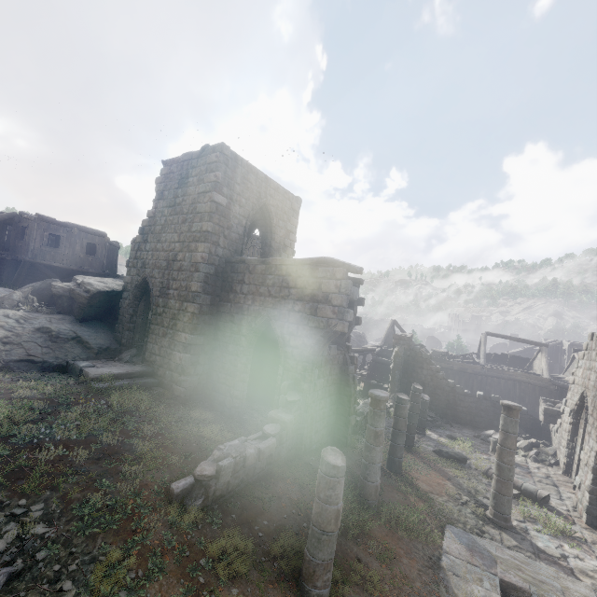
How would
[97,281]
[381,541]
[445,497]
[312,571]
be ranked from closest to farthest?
1. [312,571]
2. [381,541]
3. [445,497]
4. [97,281]

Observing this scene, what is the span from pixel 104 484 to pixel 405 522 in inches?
291

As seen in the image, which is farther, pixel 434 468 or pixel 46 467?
pixel 434 468

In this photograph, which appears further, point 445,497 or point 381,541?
point 445,497

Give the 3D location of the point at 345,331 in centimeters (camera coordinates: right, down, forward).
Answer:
(149, 105, 942)

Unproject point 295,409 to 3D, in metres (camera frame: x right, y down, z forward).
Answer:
(-0.11, 3.59, 9.62)

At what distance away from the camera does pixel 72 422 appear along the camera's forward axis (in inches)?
315

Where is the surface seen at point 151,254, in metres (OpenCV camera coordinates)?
(-6.97, -2.10, 14.16)

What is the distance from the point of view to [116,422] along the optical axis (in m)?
8.68

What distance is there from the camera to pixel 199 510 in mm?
6230

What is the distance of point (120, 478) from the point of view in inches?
258

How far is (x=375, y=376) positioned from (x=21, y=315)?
2731cm

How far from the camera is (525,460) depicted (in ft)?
51.9

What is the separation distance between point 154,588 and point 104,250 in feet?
79.3

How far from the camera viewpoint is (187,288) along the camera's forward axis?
40.5ft

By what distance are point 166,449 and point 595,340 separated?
57.4 ft

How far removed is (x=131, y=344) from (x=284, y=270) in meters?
9.14

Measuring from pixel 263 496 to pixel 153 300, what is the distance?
9.70 metres

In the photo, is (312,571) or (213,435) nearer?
(312,571)

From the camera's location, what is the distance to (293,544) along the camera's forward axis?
6660 millimetres

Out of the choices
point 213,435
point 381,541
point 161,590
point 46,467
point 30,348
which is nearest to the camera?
point 161,590

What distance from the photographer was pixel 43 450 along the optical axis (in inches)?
260

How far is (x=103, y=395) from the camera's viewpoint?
1041cm
